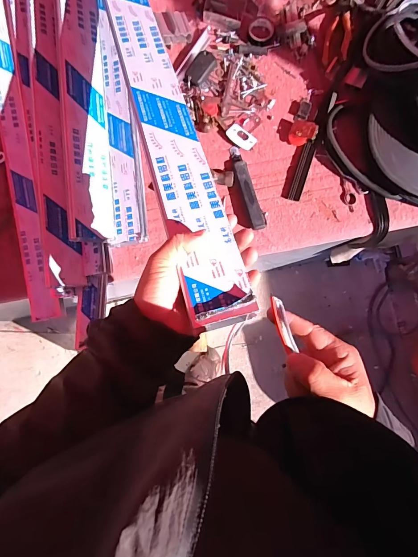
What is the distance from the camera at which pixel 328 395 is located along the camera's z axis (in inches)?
10.93

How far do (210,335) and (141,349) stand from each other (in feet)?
3.183

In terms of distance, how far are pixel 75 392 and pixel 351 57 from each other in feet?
2.482

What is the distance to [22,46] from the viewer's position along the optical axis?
61.0cm

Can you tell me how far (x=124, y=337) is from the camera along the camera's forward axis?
0.991ft

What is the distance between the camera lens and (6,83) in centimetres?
60.8

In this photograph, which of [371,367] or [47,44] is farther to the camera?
[371,367]

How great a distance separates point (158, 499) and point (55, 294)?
0.514 metres

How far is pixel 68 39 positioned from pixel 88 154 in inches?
7.79

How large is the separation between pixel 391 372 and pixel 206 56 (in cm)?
130.6

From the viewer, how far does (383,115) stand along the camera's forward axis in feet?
2.095

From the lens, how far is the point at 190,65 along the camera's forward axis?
0.636 meters

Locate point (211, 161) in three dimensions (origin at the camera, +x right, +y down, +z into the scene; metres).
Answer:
(0.004, -0.227, 0.642)

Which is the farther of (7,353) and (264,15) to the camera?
(7,353)

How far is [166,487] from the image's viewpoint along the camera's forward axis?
0.458 feet

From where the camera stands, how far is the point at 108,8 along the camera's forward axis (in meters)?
0.479

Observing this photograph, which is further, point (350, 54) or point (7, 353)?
point (7, 353)

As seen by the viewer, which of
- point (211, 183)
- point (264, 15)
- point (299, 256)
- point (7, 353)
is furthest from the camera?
point (7, 353)

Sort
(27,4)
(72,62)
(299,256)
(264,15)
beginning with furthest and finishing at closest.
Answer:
(299,256), (264,15), (27,4), (72,62)

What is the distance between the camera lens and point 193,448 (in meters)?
0.158

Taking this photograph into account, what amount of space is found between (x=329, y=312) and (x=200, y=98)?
0.995m

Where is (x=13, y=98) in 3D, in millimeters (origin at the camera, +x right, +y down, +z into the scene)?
(-360, -332, 608)

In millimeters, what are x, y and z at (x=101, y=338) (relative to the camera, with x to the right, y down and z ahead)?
(-97, 54, 297)
